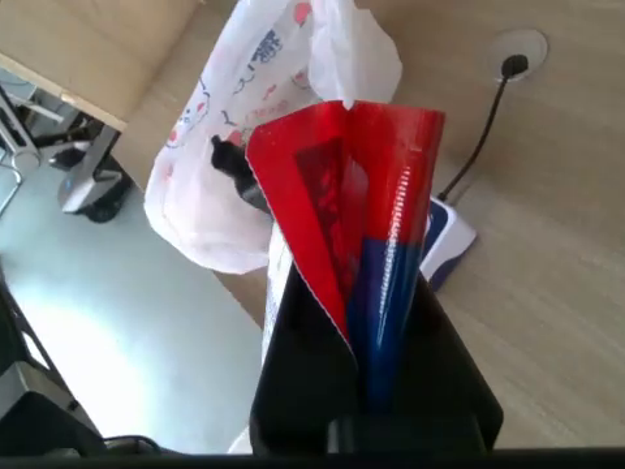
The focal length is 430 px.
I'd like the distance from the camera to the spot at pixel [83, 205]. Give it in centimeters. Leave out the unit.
190
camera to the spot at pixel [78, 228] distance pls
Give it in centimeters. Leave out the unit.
223
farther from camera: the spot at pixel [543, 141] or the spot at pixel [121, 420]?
spot at pixel [121, 420]
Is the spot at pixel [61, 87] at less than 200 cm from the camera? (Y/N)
Y
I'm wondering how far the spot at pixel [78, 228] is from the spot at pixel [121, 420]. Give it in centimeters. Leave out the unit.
108
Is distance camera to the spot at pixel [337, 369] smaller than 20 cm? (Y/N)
Y
